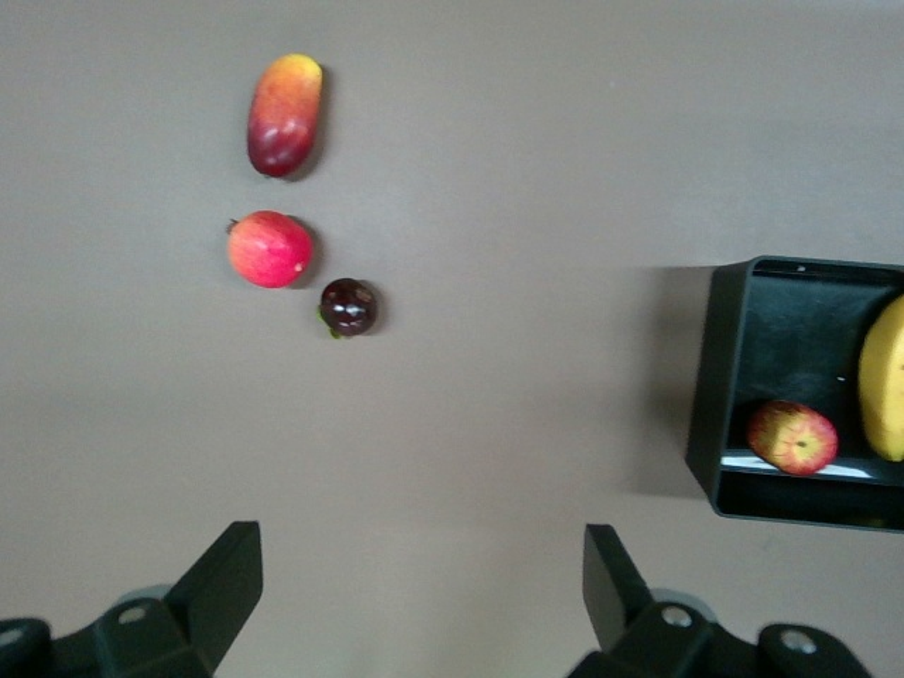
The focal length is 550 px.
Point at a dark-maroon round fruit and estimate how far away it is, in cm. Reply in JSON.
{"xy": [348, 307], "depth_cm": 55.2}
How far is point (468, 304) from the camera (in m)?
0.592
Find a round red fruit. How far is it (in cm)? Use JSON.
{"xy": [270, 250], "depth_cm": 53.6}
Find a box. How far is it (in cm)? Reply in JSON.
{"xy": [714, 382], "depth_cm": 53.4}
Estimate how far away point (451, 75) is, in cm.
55.8
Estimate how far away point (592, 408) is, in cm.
60.2
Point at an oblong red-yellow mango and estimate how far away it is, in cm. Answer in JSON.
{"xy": [284, 113], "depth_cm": 52.5}
